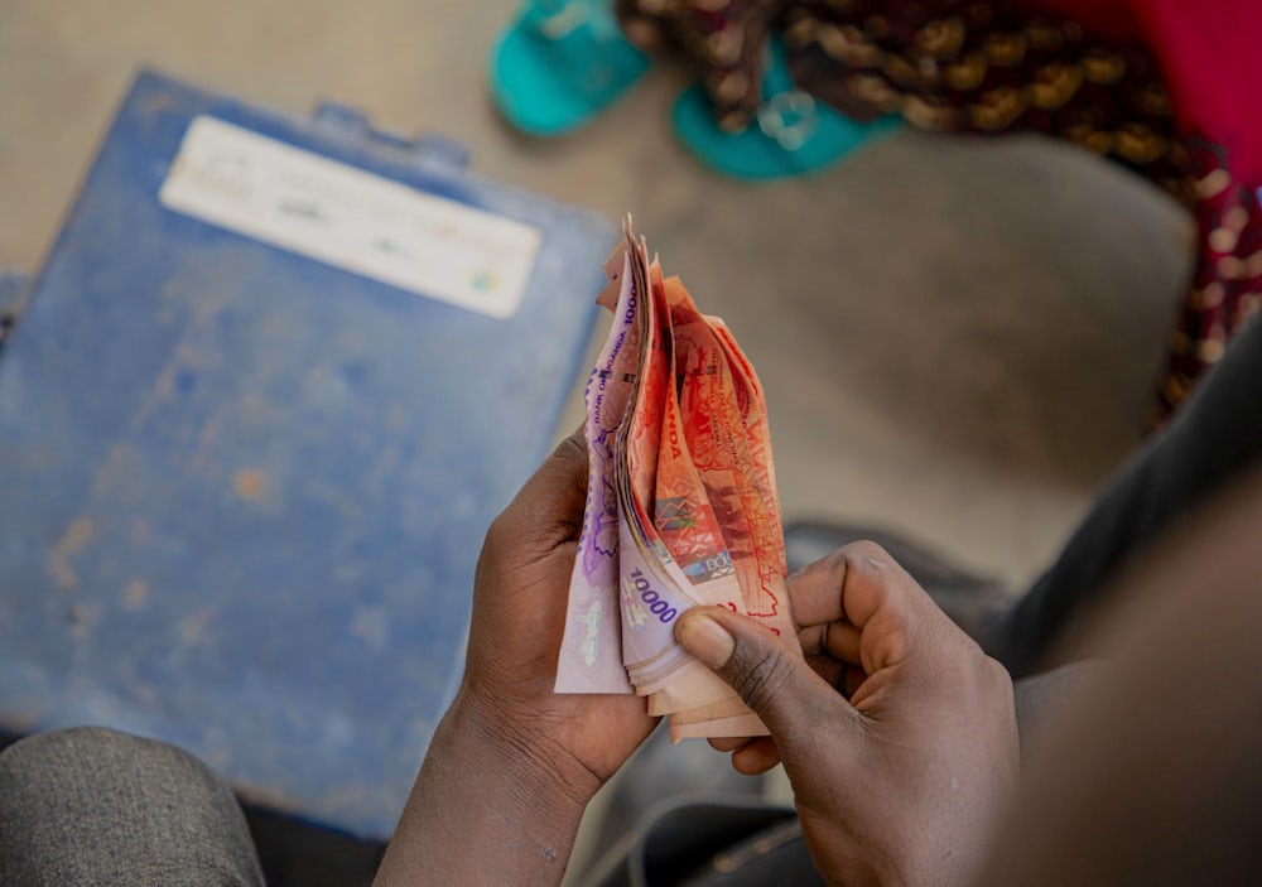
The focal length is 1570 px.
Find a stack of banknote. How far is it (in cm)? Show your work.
Location: (670, 502)
Edge pixels: (629, 218), (674, 737)
Span in pixels = √((674 - 629)² + (737 - 218)²) = 521 px
Real span ≈ 15.3 cm
Depth = focal length × real span / span in pixels = 1570 × 15.3 / 521 = 46.1 cm
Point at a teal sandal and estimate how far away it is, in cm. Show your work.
Location: (772, 130)
Edge pixels: (677, 128), (896, 128)
Span in pixels = 896 - 677 = 219 px
Real span ≈ 14.1 cm
Depth = focal length × real span / span in pixels = 1570 × 14.1 / 219 = 101.1 cm
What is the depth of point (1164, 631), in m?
0.296
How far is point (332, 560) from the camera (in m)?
0.643
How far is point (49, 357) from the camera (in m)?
0.653
